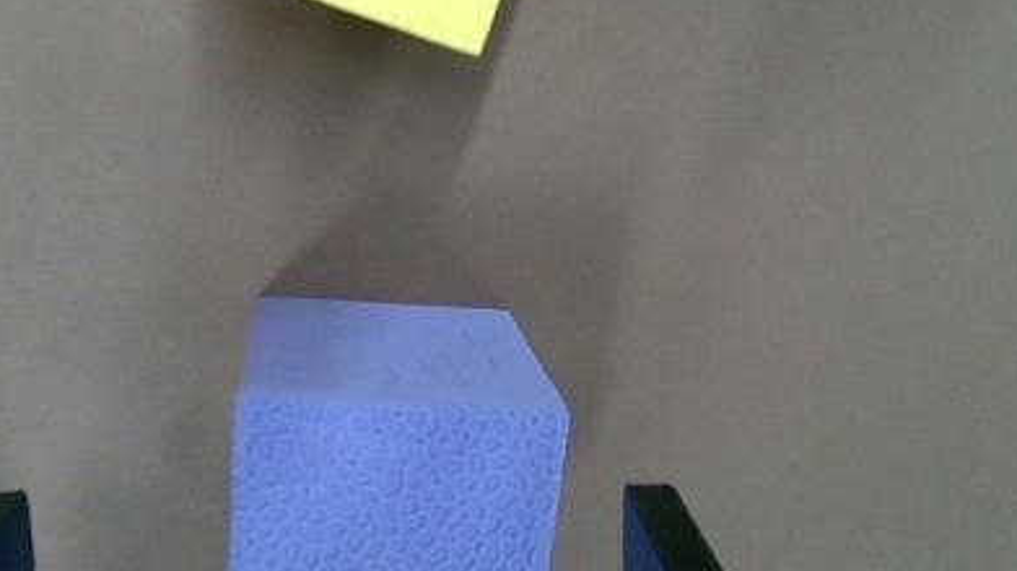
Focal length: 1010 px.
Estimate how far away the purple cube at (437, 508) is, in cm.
17.7
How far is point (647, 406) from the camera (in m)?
0.243
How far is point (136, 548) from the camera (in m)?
0.238
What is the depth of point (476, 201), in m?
0.232
